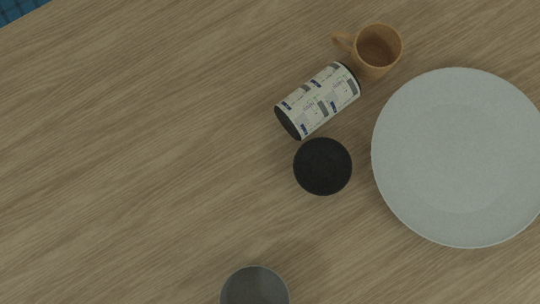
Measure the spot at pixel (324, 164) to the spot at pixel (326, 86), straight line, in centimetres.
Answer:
12.2 cm
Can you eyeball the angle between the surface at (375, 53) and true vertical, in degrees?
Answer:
90°
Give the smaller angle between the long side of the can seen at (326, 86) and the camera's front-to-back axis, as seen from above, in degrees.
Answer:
53°
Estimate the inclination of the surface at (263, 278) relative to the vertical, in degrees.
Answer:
90°
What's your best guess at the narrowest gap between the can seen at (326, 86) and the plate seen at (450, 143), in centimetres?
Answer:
4.0 cm
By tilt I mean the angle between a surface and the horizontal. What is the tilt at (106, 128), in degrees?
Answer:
0°
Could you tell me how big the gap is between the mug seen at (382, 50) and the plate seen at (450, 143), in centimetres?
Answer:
3.2 cm
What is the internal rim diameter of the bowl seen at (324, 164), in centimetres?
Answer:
8.6 cm
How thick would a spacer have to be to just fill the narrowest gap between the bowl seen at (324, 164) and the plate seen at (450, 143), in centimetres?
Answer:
3.1 cm
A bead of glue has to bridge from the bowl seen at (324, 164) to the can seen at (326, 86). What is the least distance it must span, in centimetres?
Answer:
0.6 cm
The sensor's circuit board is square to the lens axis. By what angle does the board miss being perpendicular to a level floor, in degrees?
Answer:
81°
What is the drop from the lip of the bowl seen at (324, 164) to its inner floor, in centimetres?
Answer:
2.9 cm
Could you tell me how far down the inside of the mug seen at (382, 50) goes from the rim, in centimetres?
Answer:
6.5 cm
